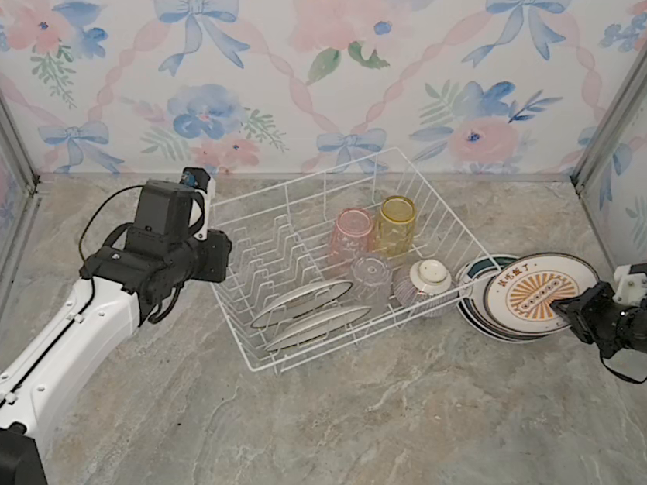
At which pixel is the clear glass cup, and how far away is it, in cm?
(366, 284), 93.2 cm
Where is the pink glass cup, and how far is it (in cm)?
(352, 245), 103.2 cm
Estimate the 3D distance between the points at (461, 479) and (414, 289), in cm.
29.9
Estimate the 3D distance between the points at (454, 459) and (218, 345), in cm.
40.9
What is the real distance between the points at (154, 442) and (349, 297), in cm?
38.8
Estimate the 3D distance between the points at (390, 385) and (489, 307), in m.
0.21
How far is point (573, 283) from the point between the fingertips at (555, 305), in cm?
5.0
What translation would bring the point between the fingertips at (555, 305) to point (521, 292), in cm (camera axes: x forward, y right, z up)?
4.6, -3.5, 1.7
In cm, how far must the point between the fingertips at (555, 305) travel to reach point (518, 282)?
8.0
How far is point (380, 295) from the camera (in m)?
0.96
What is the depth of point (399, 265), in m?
1.08
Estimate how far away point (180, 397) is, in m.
0.93
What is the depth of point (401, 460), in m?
0.86
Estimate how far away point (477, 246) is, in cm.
97.4
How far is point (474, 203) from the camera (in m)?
1.19
